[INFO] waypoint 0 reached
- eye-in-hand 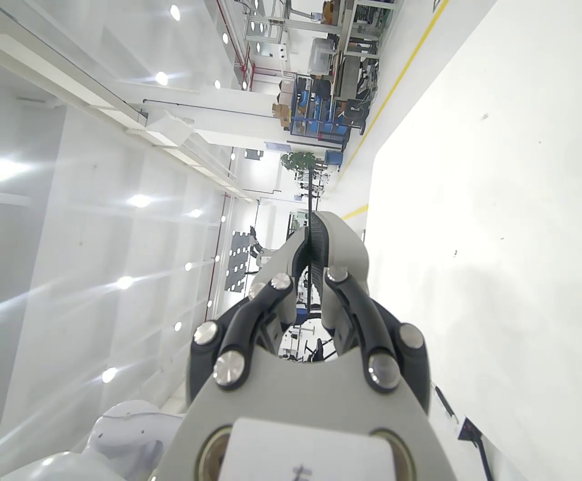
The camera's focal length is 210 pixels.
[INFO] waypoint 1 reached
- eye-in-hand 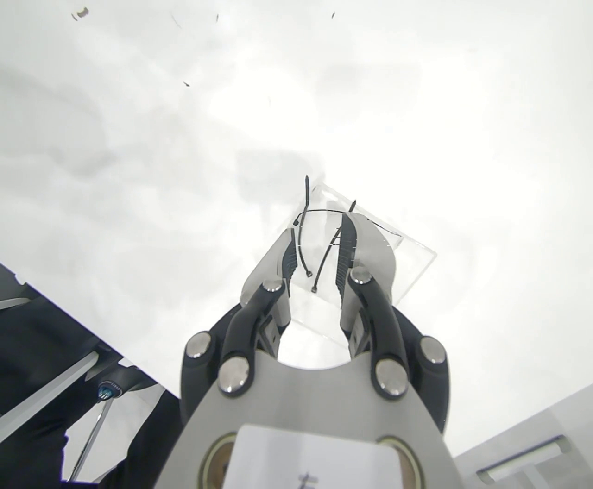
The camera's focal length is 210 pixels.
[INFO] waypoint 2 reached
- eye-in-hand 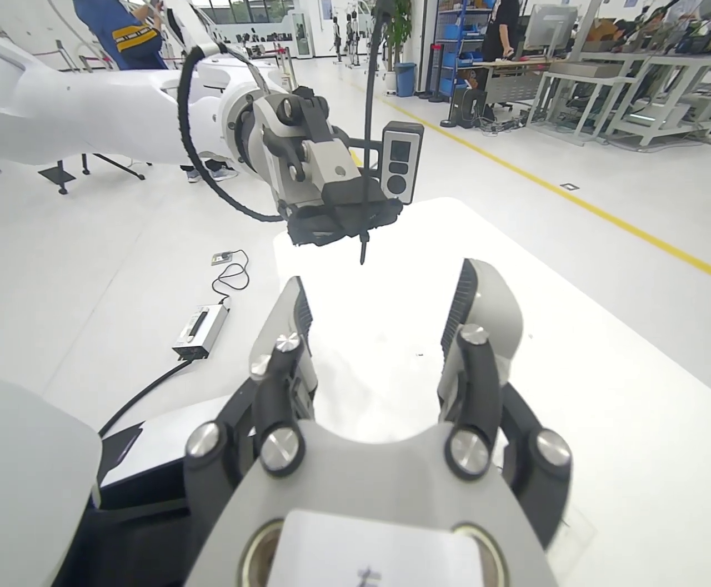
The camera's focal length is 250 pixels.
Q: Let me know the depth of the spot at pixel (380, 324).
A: approx. 0.48m
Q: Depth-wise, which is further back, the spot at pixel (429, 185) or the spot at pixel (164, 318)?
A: the spot at pixel (429, 185)
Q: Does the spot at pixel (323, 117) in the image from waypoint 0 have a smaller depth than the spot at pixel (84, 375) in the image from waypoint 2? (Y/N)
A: N
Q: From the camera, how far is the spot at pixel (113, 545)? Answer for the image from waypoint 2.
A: approx. 0.44m
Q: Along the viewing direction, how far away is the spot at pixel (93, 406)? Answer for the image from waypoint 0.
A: approx. 3.83m
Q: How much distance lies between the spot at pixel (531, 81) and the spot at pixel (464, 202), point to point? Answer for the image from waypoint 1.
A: approx. 0.09m
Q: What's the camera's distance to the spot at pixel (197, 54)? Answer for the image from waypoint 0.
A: approx. 5.17m
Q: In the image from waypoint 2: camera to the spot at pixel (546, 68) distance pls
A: approx. 3.14m
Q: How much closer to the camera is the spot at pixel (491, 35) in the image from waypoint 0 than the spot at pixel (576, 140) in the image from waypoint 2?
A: 2.66m
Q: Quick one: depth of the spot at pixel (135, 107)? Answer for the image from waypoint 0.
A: approx. 3.95m
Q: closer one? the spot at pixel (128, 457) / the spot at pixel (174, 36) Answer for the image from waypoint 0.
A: the spot at pixel (128, 457)
